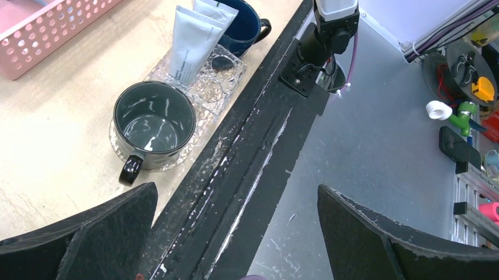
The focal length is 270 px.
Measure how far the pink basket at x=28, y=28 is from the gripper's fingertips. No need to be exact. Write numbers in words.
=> thirty-two centimetres
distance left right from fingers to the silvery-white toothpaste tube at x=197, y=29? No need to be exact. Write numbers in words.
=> five centimetres to the left
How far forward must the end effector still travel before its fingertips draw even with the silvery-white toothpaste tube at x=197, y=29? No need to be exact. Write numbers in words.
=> nineteen centimetres
